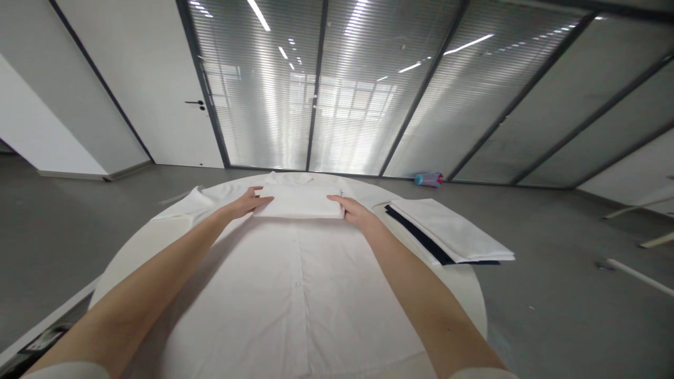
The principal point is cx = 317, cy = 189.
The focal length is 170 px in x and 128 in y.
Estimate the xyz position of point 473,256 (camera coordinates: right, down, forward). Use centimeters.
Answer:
(30.0, 17.0, 32.0)

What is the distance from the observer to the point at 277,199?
0.448m

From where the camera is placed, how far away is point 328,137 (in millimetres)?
6099

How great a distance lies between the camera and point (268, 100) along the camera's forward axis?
3.185 m

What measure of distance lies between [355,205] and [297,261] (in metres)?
0.212

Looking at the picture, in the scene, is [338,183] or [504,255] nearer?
[504,255]

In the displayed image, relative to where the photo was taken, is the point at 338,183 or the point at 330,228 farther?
the point at 338,183

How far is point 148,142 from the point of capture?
2.040 m

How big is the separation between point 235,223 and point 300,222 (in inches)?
6.83

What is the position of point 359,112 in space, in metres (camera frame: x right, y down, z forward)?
(1.565, -3.773, 6.169)

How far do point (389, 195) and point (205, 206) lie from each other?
25.03 inches

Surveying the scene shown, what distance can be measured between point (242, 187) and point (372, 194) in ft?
1.603

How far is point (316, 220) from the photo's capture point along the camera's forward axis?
490 mm

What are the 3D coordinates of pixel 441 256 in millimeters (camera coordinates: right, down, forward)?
(265, 189, 356)

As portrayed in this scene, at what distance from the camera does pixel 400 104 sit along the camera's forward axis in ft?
15.014

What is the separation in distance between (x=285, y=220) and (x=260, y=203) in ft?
0.320

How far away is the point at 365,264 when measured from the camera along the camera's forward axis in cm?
35.6

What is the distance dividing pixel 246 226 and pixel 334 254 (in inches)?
9.44

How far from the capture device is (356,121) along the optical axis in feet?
20.415

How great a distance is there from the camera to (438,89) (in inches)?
92.82
